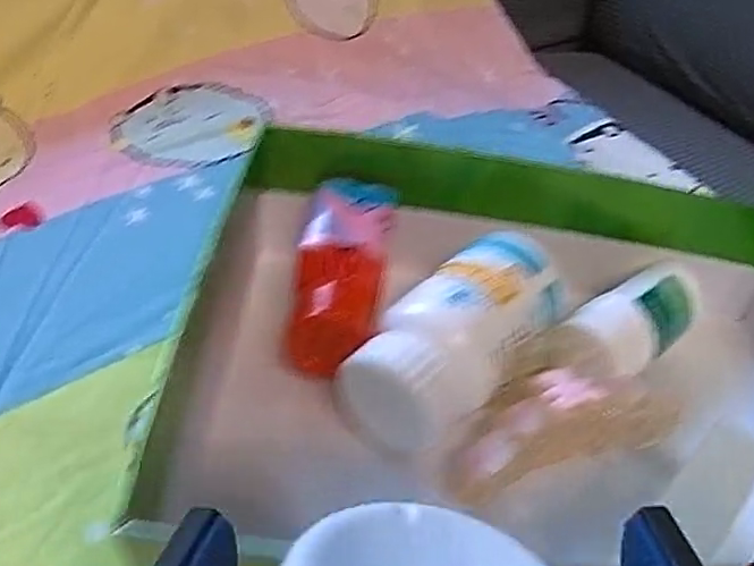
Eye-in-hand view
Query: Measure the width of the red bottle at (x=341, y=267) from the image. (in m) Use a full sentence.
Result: To grasp the red bottle at (x=341, y=267), the gripper must open about 0.034 meters.
